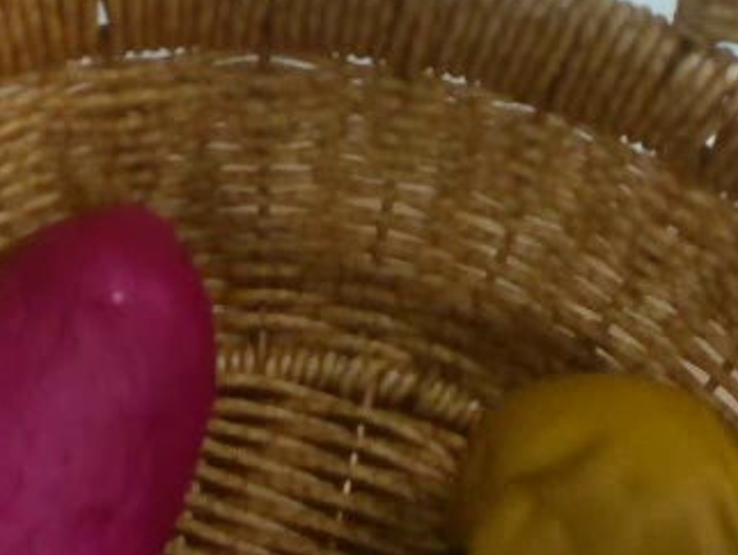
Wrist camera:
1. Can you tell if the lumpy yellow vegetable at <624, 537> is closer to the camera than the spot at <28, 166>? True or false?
true
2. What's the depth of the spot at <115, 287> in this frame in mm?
216 mm
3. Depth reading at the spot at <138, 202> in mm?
248 mm
